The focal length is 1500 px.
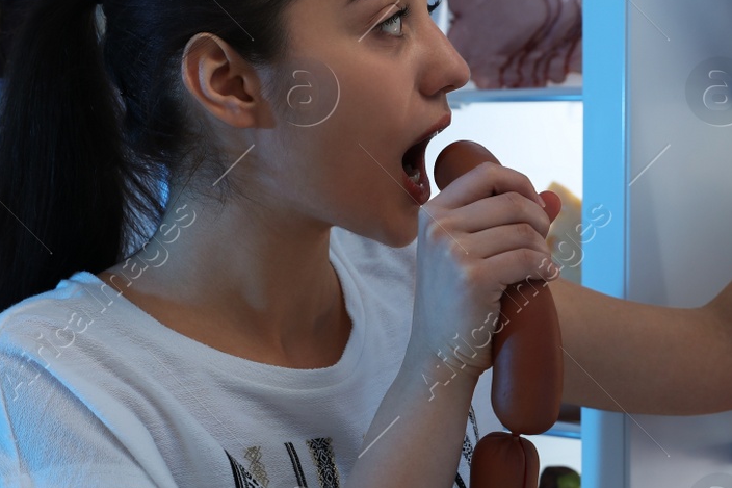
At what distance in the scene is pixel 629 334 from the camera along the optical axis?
1239mm

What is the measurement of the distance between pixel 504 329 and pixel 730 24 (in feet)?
1.79

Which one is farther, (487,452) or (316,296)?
(316,296)

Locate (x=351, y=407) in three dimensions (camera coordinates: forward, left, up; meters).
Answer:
(1.19, 0.01, -0.13)

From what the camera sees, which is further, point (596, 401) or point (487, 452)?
point (596, 401)

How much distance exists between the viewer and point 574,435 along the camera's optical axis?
147cm

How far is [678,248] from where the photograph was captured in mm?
1356

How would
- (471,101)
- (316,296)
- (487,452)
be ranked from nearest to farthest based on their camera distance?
(487,452) < (316,296) < (471,101)

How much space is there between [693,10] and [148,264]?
0.54 meters

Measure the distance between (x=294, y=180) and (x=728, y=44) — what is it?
50 cm

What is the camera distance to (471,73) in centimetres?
168

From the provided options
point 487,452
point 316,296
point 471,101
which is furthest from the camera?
point 471,101

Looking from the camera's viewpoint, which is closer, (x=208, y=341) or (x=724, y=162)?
(x=208, y=341)

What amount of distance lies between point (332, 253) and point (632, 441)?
32cm

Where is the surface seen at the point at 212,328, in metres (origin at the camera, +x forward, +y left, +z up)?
(1.17, 0.12, -0.07)

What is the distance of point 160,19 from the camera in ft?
3.72

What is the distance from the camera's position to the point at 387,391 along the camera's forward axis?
1084mm

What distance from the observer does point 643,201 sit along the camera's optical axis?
4.33ft

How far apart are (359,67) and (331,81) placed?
0.02 meters

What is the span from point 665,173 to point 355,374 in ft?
1.15

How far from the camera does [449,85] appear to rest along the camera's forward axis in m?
1.08

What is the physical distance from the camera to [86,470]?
1008mm

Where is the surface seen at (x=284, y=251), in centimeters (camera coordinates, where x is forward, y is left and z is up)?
(118, 6, -1)
